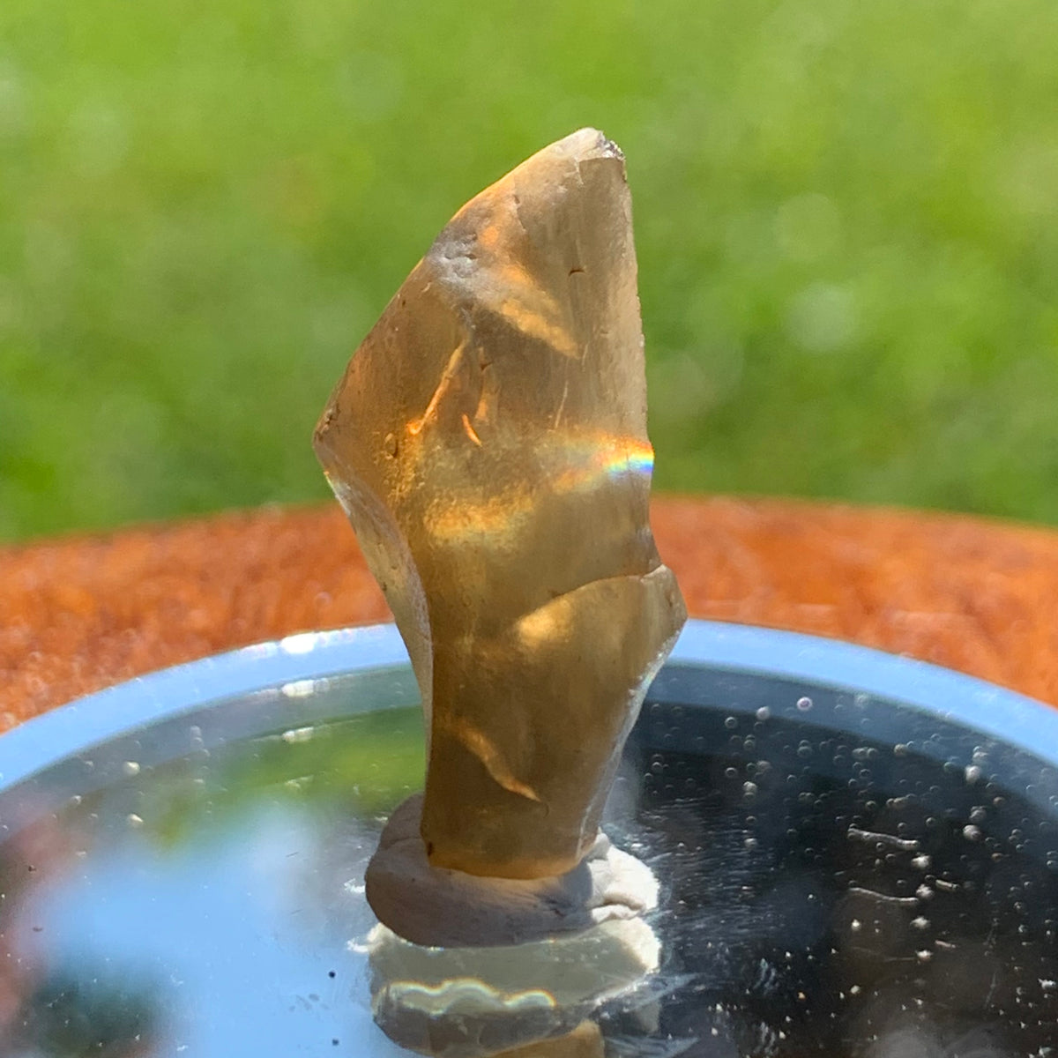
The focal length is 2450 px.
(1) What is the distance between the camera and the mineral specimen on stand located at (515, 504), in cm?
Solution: 9.3
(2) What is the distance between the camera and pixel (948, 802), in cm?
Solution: 10.6
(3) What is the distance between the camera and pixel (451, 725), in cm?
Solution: 9.7
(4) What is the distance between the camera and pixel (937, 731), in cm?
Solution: 11.1
